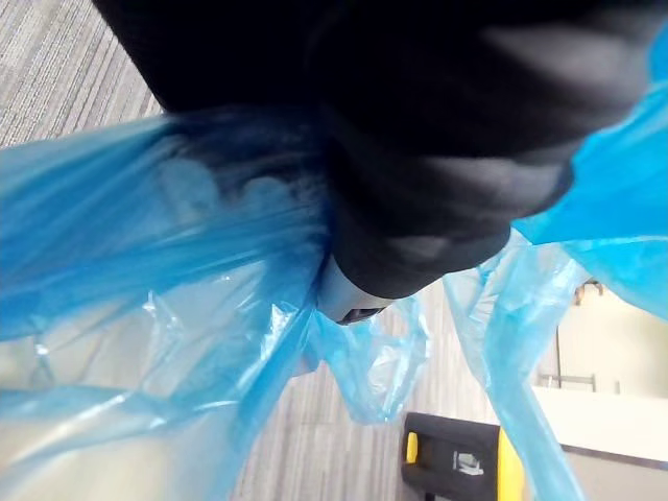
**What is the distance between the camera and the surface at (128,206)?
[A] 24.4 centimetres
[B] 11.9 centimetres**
[B]

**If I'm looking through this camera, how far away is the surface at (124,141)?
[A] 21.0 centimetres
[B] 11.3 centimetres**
[B]

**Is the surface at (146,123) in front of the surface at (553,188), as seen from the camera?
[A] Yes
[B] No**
[B]

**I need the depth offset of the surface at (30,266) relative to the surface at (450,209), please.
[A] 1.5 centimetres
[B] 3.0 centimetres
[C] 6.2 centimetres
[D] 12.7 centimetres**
[C]

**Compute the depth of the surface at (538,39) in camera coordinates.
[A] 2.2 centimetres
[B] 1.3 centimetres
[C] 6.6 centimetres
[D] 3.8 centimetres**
[D]

